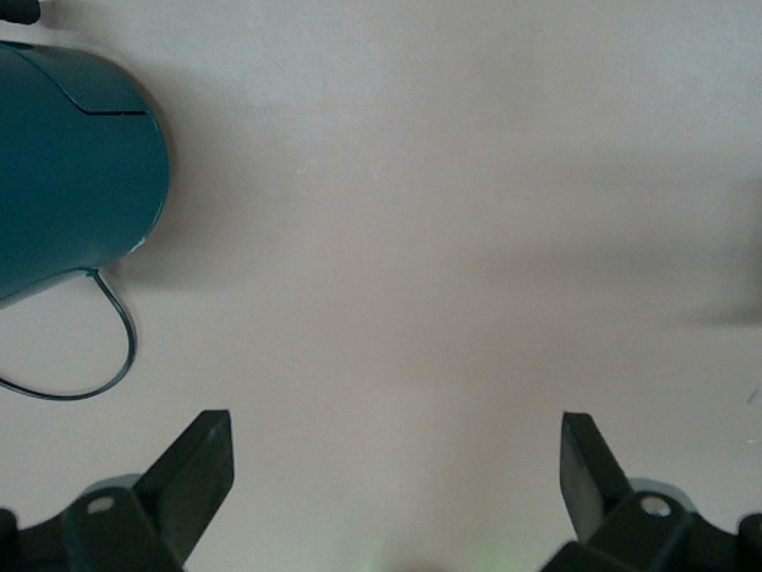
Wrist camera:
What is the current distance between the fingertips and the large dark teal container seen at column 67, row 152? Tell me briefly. The gap is 16.4 inches.
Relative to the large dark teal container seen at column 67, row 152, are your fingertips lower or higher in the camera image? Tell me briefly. The fingertips are lower in the camera image.
